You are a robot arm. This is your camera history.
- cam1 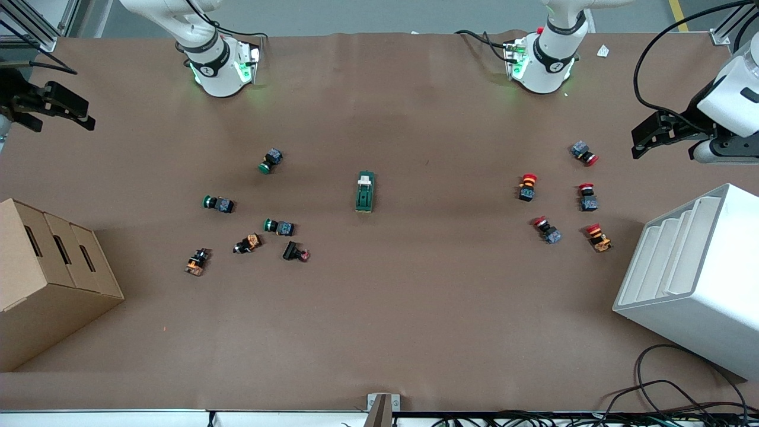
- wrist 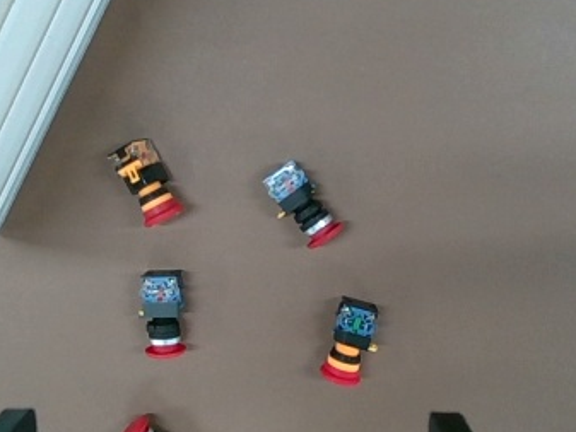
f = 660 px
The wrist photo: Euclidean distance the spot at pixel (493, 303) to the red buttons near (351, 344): 14 centimetres.
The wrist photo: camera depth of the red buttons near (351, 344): 61 centimetres.
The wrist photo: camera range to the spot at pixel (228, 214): 62 centimetres.
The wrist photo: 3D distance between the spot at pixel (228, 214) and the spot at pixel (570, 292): 33 centimetres.
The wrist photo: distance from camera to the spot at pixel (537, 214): 62 centimetres.
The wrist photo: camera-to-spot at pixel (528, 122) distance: 60 centimetres.
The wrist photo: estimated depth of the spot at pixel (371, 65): 60 centimetres.
